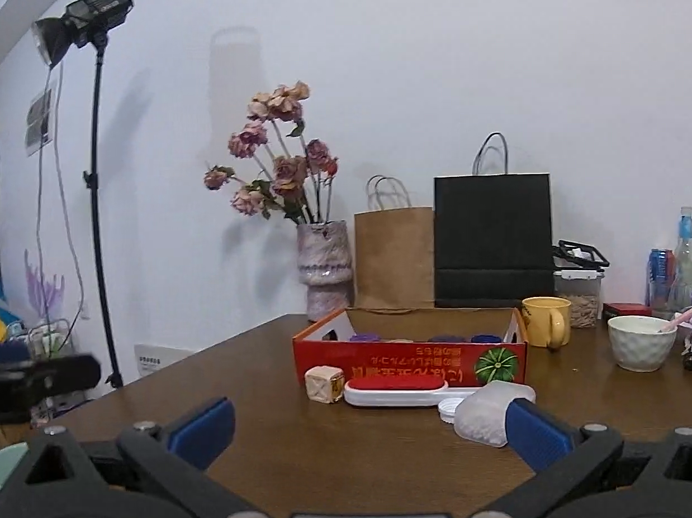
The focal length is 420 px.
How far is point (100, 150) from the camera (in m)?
1.349
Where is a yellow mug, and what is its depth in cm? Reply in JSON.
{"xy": [545, 317], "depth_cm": 68.5}
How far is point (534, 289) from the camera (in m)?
0.807
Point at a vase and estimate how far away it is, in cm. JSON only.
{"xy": [322, 244], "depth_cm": 95.1}
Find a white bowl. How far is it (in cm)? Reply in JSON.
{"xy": [642, 347], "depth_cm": 51.4}
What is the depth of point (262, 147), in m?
1.074
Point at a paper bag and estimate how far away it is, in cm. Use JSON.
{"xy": [393, 241], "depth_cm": 95.1}
